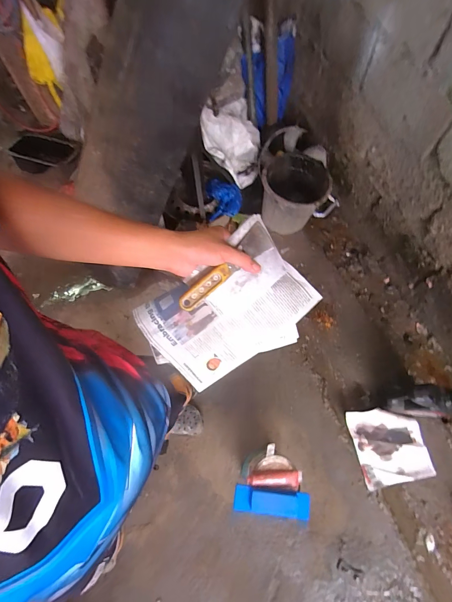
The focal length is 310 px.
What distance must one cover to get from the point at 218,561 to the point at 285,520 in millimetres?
271

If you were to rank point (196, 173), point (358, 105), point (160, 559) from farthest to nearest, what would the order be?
1. point (196, 173)
2. point (358, 105)
3. point (160, 559)

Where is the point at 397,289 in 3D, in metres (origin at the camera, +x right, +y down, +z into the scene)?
(0.801, -0.055, 1.438)

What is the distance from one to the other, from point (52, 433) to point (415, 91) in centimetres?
126.0

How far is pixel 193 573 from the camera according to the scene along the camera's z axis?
1051mm

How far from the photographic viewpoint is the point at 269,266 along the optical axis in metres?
0.481

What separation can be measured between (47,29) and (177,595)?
7.474 feet

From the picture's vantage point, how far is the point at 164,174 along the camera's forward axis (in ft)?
3.434

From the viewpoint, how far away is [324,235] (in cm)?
154.2

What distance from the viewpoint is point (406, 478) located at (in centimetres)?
114.7

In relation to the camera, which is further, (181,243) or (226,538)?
(226,538)

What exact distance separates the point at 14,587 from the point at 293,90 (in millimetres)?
1750

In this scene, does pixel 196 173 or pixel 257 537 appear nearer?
pixel 257 537

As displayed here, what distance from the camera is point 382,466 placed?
45.88 inches

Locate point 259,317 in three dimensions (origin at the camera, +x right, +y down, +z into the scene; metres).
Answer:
(0.053, 0.026, 0.489)

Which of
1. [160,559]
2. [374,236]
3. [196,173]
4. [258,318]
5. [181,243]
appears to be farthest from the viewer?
[374,236]

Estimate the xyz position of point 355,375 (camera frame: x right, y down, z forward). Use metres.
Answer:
(0.549, 0.316, 1.307)

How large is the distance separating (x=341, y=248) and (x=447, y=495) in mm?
1078

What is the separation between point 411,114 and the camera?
1.008 meters

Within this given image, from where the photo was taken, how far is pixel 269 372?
1282mm

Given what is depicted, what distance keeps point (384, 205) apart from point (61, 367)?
1418mm

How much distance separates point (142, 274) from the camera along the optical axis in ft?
4.651

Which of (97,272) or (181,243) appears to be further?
(97,272)
